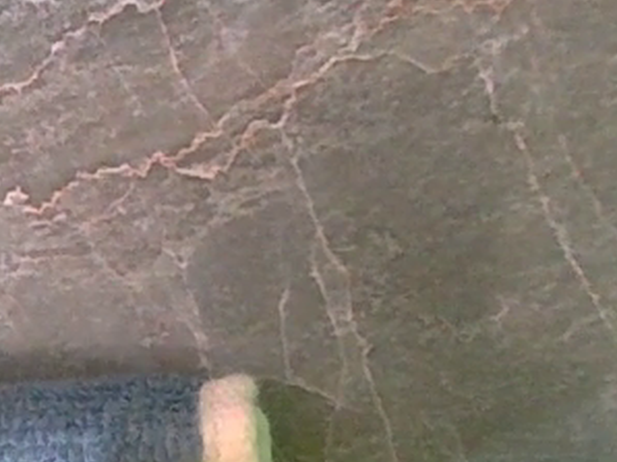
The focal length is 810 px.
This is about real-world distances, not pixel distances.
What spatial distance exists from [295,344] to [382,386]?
1.1 cm

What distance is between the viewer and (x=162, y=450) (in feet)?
0.280

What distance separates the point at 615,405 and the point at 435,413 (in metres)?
0.018

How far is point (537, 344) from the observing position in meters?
0.089

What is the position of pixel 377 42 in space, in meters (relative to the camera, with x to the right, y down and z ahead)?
(0.007, -0.020, 0.088)

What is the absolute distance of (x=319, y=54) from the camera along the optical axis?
0.088 meters

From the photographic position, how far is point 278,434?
3.59 inches

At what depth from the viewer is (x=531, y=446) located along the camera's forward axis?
9.0 centimetres

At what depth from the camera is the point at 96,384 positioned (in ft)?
0.295

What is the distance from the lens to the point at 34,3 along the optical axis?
0.089m

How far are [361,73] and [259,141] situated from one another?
13 millimetres

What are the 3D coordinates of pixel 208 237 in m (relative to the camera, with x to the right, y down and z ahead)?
(-0.011, 0.001, 0.090)

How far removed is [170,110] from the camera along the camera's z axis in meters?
0.089

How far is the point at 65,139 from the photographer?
90 millimetres

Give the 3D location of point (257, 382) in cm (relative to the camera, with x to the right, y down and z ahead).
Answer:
(-0.6, 1.7, 9.1)

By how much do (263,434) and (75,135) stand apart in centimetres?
4.0

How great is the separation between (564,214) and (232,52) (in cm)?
3.9
